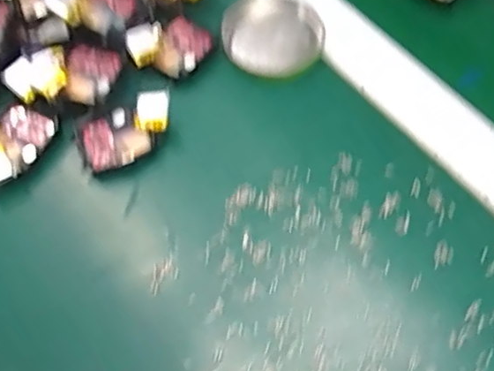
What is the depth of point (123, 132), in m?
0.329
